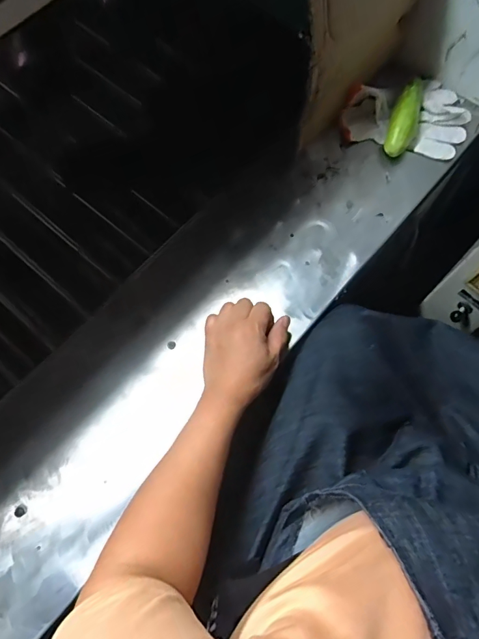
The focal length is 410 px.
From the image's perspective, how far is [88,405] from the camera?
51.2 centimetres

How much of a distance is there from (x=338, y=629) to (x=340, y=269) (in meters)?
0.428

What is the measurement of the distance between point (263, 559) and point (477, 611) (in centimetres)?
23.9

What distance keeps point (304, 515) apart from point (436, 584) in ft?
0.681

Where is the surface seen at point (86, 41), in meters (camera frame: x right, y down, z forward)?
(-0.280, -0.508, 0.759)

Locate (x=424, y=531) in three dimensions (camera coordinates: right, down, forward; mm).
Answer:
(110, 126, 247)

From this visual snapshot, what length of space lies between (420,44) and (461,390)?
1.671 ft

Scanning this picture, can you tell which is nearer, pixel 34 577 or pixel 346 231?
pixel 34 577

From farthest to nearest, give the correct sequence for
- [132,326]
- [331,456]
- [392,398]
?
1. [132,326]
2. [392,398]
3. [331,456]

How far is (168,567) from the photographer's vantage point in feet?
1.135

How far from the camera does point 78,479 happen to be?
481 millimetres

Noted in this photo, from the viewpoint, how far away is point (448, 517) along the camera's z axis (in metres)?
0.265

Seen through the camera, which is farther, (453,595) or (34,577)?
(34,577)

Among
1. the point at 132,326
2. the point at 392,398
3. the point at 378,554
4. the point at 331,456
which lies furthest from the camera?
the point at 132,326

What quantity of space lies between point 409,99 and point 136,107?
0.431 metres

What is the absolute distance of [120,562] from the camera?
13.34 inches

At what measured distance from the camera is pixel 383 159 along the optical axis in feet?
1.998

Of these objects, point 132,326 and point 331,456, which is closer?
point 331,456

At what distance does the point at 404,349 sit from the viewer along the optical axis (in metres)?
0.525

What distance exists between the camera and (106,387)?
520 mm

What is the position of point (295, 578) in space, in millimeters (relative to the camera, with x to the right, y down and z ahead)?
(33, 154, 246)

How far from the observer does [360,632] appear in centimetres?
18.6

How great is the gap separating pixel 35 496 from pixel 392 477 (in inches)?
15.39
